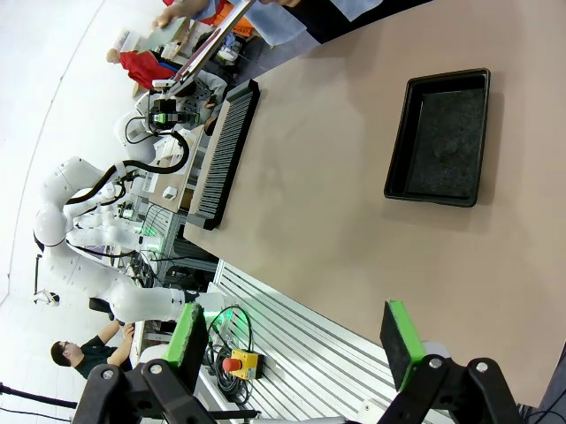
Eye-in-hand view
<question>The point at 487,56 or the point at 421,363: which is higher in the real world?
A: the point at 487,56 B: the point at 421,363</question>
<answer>B</answer>
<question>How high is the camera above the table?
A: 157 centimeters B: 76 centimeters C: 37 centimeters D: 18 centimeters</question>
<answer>C</answer>
